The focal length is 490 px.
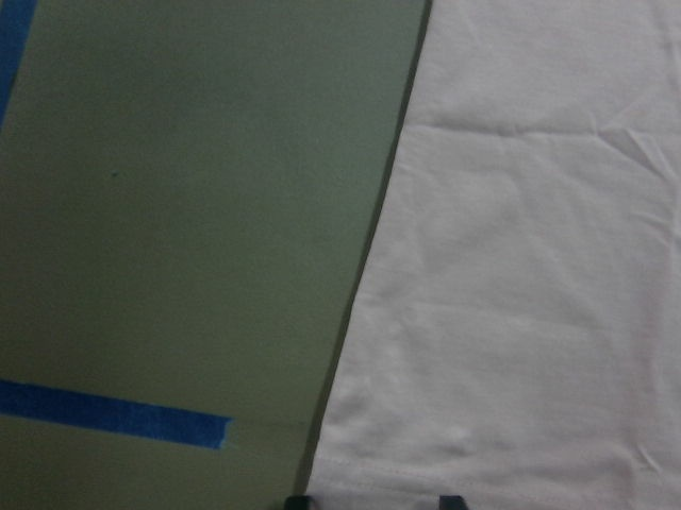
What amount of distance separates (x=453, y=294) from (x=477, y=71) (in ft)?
0.270

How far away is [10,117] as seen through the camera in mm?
163

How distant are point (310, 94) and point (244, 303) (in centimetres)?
7.7

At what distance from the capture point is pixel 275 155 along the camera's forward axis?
0.171m

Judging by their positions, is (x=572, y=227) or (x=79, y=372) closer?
(x=79, y=372)

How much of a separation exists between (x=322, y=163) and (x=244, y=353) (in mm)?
70

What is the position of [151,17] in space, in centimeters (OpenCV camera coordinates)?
(-6.5, -8.3, 17.1)

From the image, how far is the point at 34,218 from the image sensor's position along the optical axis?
0.161 m

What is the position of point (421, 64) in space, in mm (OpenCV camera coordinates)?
(29, -70, 180)

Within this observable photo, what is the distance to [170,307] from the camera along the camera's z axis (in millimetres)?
164

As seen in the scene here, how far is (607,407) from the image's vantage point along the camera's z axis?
0.176 meters

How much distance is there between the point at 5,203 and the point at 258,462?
118 mm

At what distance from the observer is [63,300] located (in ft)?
0.525

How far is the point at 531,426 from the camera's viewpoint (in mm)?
173

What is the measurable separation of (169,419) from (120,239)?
61 mm

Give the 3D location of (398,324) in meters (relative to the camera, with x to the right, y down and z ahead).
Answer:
(0.020, 0.023, 0.171)

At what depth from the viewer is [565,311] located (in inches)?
7.00

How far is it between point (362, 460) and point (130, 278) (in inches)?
3.84

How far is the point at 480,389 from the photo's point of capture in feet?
0.564
